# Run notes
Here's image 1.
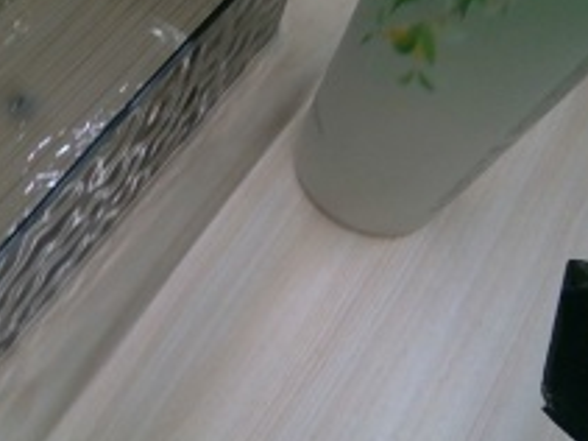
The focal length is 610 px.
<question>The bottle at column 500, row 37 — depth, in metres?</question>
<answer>0.187 m</answer>
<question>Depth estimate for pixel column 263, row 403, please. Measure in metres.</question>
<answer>0.249 m</answer>
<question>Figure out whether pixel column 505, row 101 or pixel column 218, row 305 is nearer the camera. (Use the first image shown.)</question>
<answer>pixel column 505, row 101</answer>
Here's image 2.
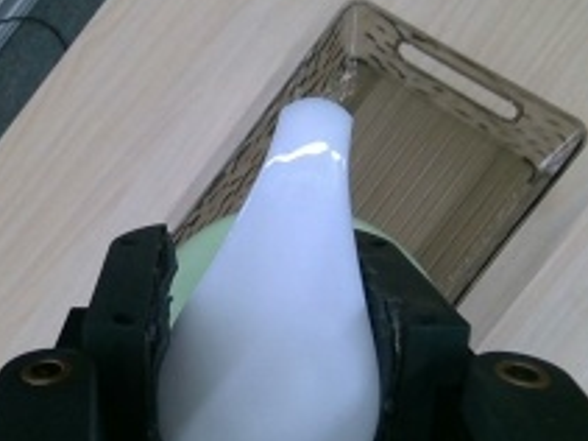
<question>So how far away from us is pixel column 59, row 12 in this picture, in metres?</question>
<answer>1.188 m</answer>
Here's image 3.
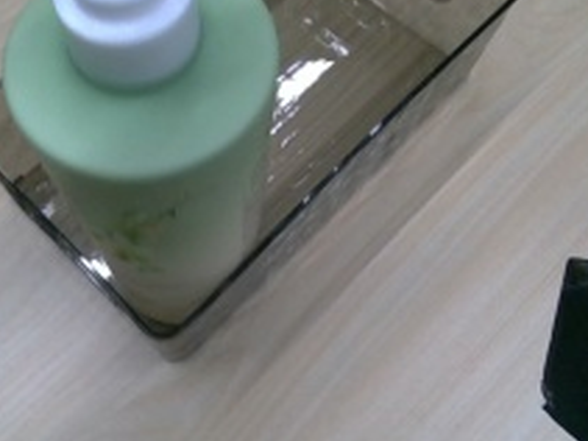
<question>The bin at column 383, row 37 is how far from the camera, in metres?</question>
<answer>0.405 m</answer>
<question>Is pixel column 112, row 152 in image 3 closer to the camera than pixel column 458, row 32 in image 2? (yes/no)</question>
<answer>yes</answer>
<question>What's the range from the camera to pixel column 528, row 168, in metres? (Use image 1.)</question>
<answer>0.334 m</answer>
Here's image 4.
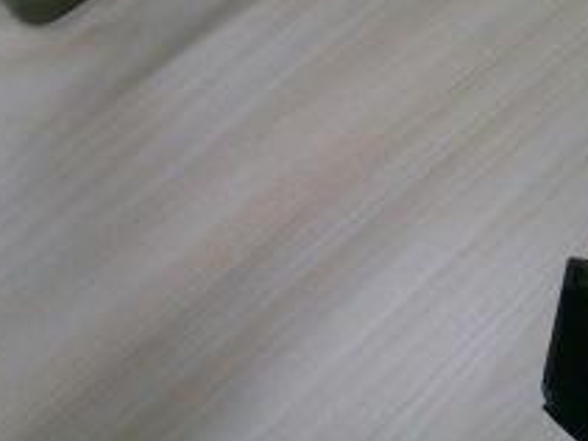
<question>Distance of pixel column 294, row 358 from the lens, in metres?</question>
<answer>0.189 m</answer>
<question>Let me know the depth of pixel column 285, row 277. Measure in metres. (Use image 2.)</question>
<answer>0.091 m</answer>
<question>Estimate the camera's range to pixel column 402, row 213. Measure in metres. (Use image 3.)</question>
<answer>0.362 m</answer>
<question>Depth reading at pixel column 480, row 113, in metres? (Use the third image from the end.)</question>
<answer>0.406 m</answer>
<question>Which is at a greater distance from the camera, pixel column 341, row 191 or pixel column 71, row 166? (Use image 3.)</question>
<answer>pixel column 341, row 191</answer>
